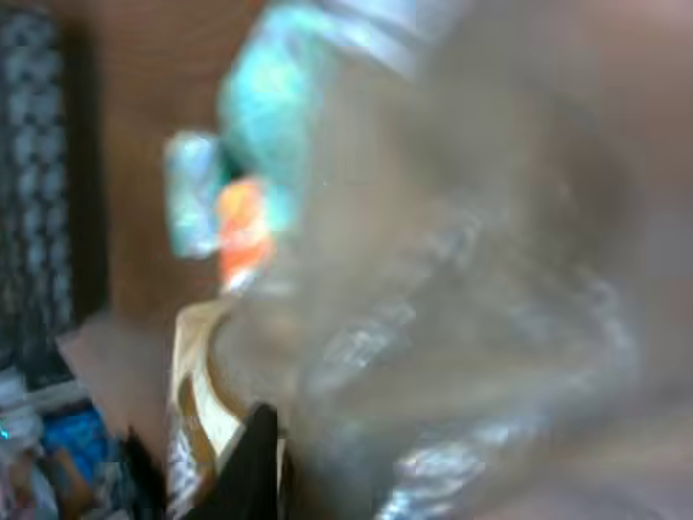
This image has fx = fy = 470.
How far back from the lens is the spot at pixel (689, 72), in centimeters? Roughly 14.2 cm
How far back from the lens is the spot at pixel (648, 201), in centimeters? Roughly 15.4 cm
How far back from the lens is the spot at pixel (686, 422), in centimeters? Roughly 15.4 cm
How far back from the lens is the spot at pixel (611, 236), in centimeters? Roughly 16.3 cm
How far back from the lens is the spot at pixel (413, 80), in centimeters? Roughly 20.8 cm
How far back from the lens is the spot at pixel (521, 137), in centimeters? Roughly 18.0 cm
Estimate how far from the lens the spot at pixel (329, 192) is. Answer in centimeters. Roughly 23.0 cm
